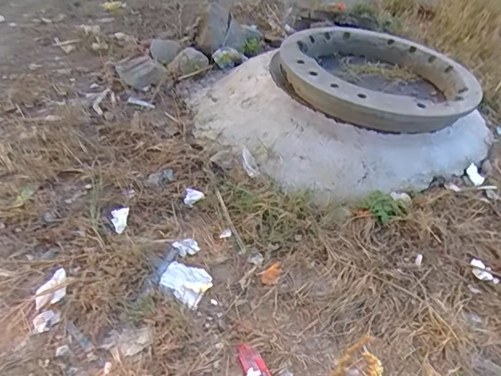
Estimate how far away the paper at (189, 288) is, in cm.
108.8
